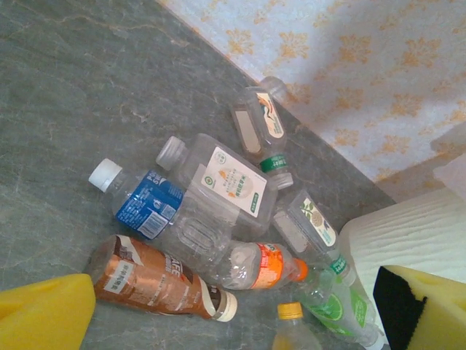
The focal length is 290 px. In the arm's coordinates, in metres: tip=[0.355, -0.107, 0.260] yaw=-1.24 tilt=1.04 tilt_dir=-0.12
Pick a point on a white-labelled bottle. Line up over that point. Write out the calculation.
White-labelled bottle: at (240, 192)
Spot straight below the gripper: (86, 300)
Error right in the image ≈ 0.147 m
Error up in the image ≈ 0.127 m
Image right, in the arm's axes = (cos(yaw), sin(yaw)) = (cos(-1.24), sin(-1.24)) = (0.325, -0.946)
Image up, in the arm's axes = (-sin(yaw), cos(yaw)) = (0.946, 0.325)
Move = error right × image right + error up × image up = 0.147 × (0.325, -0.946) + 0.127 × (0.946, 0.325) = (0.168, -0.098) m
Target = tip + move = (0.355, -0.107) + (0.168, -0.098) = (0.523, -0.205) m
Length of the move = √(0.168² + (-0.098)²) = 0.194 m
Lined up already (within 0.02 m)? 0.194 ≥ 0.02, so no
